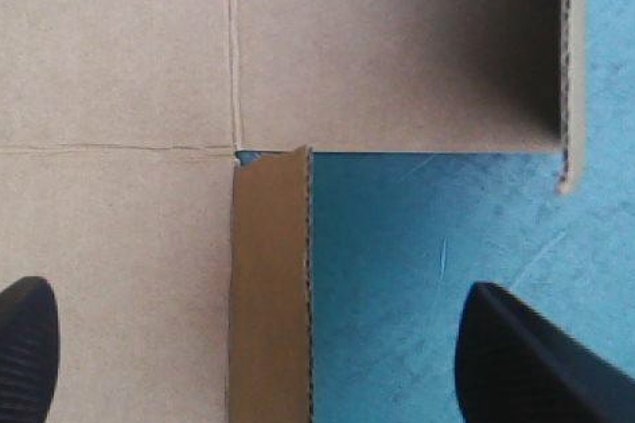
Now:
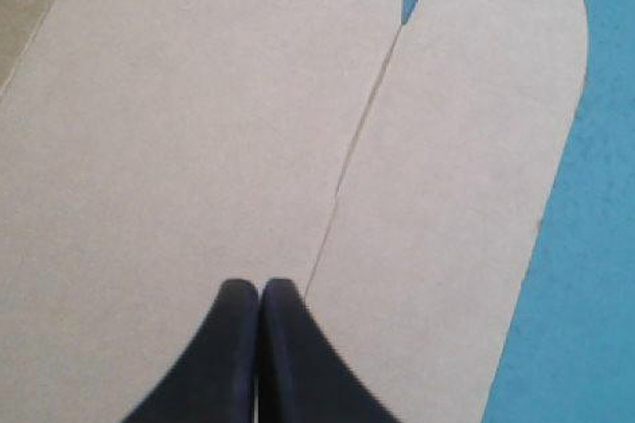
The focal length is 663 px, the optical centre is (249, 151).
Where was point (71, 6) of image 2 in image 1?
[18, 154]
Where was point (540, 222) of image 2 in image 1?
out of view
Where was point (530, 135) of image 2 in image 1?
out of view
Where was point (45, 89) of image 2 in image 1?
out of view
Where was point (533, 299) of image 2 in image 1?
out of view
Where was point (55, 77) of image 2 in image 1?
out of view
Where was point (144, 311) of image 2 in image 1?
out of view
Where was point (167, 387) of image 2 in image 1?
on the gripper
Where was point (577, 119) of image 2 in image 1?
out of view
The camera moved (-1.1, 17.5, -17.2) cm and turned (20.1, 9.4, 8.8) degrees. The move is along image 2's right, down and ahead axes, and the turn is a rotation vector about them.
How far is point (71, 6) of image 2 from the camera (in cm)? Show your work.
Match in image 1: (18, 154)
Lens distortion: small
With the camera's turn undone = (18, 154) rotated by (-20.1, -9.4, -8.8) degrees = (-115, 459)
Disparity in y = 459 − 6 = 453 px
Pixels from centre = 459 − 151 = 308 px
Depth = (focal length × move down − pixels from centre × move ahead) ÷ disparity = (663 × 17.5 − 308 × (-17.2)) ÷ 453 = (11602.5 − (-5297.6)) ÷ 453 = 16900.1 ÷ 453 = 37.3 cm
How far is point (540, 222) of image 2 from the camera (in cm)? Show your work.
Match in image 1: out of view, so can't triangulate
Depth ≈ 33.8 cm
